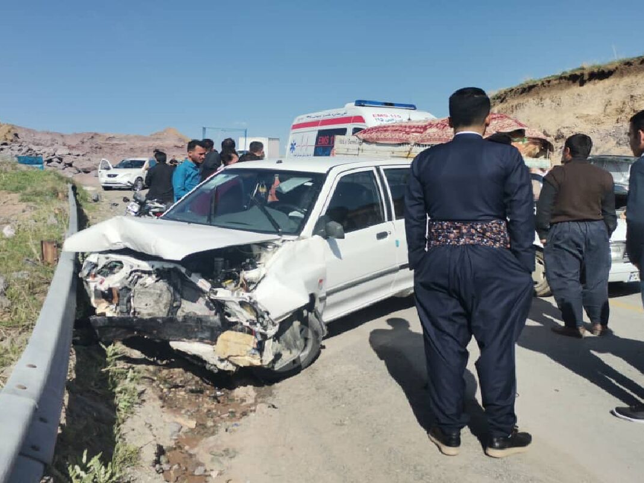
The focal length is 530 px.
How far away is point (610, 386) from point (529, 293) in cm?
173

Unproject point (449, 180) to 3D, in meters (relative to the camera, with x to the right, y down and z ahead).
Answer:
(0.74, -0.35, 3.10)

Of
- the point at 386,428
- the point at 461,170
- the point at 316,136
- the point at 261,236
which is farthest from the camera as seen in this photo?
the point at 316,136

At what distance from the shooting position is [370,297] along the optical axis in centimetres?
537

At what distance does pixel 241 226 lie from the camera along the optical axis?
4.87 metres

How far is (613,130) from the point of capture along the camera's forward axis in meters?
19.6

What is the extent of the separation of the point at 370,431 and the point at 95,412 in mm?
1823

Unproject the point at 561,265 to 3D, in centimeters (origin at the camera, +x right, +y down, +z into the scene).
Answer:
(235, 23, 523)

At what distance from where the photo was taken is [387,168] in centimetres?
576

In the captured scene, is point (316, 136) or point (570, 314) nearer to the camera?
point (570, 314)

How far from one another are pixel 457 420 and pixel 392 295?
2.47 meters

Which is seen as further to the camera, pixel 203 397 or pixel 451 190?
pixel 203 397

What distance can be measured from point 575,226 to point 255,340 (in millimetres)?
3251

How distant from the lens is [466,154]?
309cm

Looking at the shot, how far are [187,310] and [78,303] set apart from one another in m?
1.77

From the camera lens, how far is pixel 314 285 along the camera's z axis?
4305mm

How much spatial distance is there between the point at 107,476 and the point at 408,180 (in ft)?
7.85

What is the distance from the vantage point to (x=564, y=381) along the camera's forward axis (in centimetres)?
433

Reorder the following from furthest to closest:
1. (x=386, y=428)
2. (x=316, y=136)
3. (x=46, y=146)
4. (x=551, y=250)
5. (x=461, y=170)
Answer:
(x=46, y=146)
(x=316, y=136)
(x=551, y=250)
(x=386, y=428)
(x=461, y=170)

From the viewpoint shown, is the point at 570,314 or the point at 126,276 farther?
the point at 570,314

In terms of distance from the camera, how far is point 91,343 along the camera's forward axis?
4.43 metres

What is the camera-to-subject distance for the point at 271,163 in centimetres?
566

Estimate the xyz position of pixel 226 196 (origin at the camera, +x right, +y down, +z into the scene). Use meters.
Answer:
(-0.96, -0.45, 5.35)
